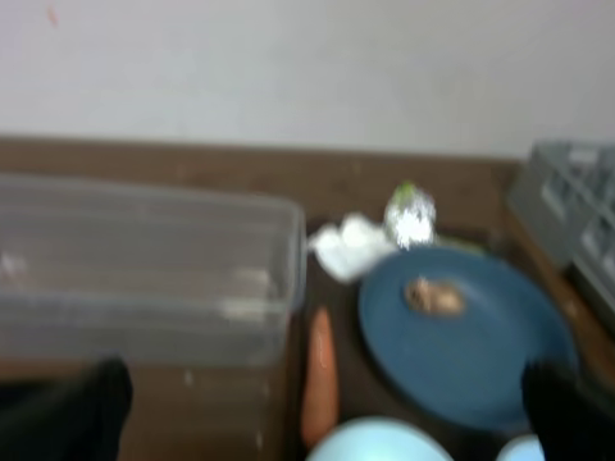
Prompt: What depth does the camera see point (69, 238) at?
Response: Around 42.4 cm

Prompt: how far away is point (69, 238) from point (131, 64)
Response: Around 26.5 cm

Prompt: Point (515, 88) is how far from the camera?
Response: Around 64.0 cm

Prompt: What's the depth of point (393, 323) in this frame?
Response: Around 41.4 cm

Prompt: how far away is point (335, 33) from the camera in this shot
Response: Around 55.9 cm

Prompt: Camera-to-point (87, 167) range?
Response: Around 57.1 cm

